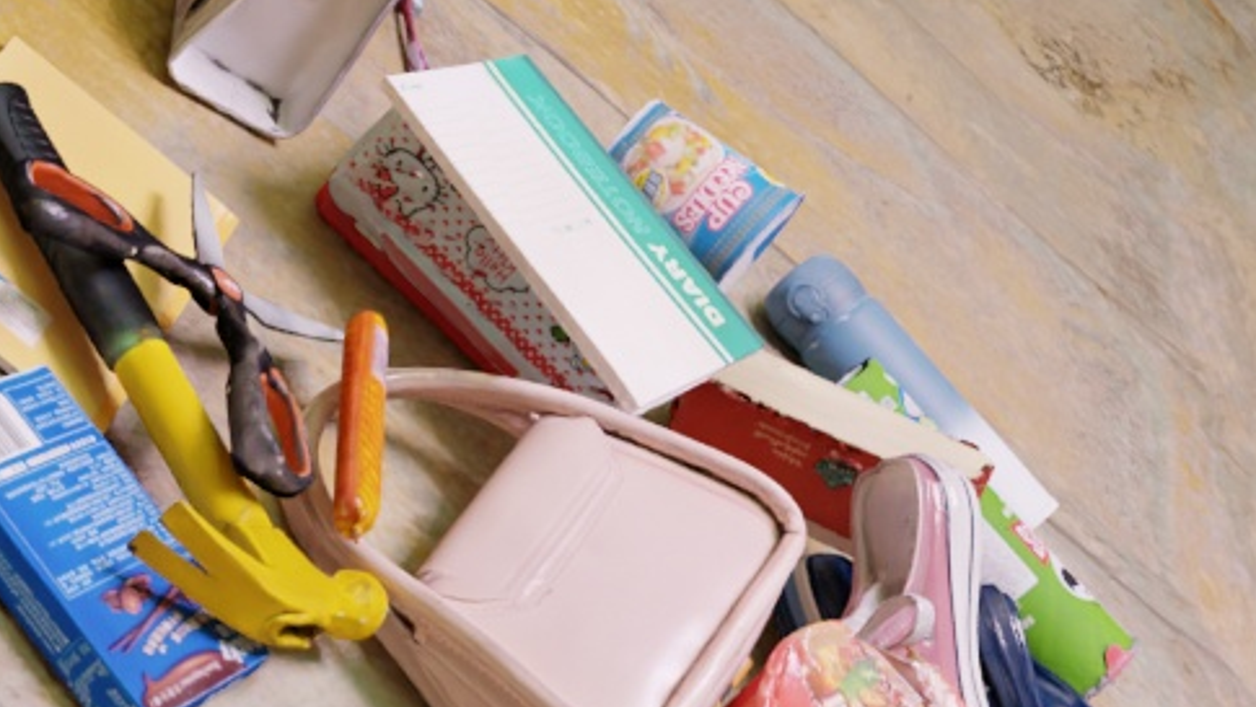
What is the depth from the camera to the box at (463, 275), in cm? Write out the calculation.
Edge pixels: (383, 114), (609, 402)
Actual size across the view ≈ 19.3 cm
Size in pixels = √((609 - 383)² + (402 - 114)²) = 366 px
Focal length ≈ 2380 px
Depth = focal length × actual size / size in pixels = 2380 × 19.3 / 366 = 125.5 cm
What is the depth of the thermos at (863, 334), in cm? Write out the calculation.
Edge pixels: (793, 267), (1032, 524)
Actual size across the view ≈ 22.1 cm
Size in pixels = √((1032 - 793)² + (524 - 267)²) = 351 px
Depth = focal length × actual size / size in pixels = 2380 × 22.1 / 351 = 149.9 cm
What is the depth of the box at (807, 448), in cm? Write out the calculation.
Edge pixels: (743, 359), (979, 475)
Actual size across the view ≈ 14.4 cm
Size in pixels = √((979 - 743)² + (475 - 359)²) = 263 px
Depth = focal length × actual size / size in pixels = 2380 × 14.4 / 263 = 130.3 cm
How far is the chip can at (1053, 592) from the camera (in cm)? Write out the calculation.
Edge pixels: (854, 369), (1112, 683)
Actual size across the view ≈ 24.3 cm
Size in pixels = √((1112 - 854)² + (683 - 369)²) = 406 px
Depth = focal length × actual size / size in pixels = 2380 × 24.3 / 406 = 142.4 cm
